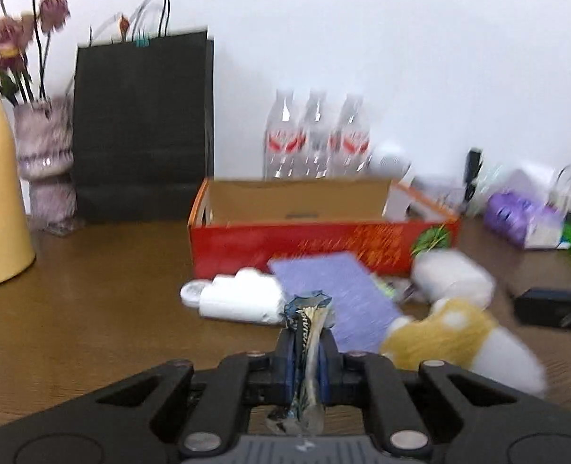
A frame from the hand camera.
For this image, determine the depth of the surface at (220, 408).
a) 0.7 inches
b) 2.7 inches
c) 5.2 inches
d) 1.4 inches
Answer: b
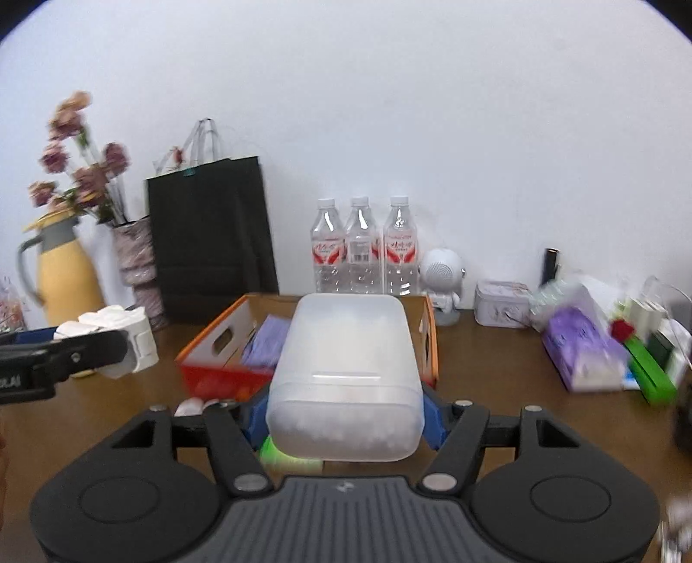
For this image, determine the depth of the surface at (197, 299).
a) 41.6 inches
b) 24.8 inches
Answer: b
